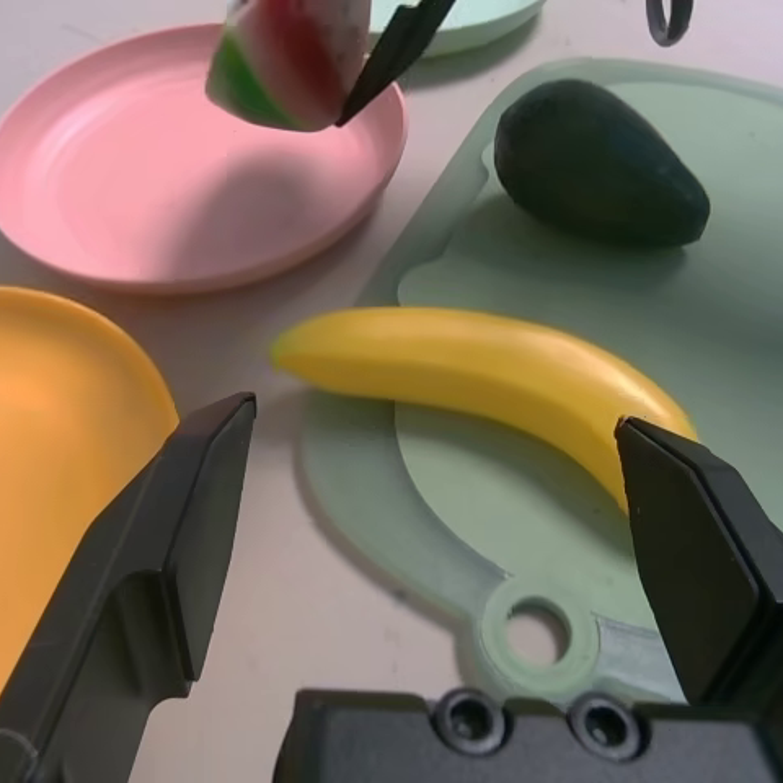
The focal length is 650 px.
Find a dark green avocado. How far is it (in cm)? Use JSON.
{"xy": [584, 163], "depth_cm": 25.3}
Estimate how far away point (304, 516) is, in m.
0.216
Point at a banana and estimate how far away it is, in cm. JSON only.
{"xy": [530, 376], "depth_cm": 20.4}
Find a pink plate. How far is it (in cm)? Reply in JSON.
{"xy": [119, 178], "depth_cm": 31.3}
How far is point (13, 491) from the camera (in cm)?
22.2
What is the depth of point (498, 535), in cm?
20.5
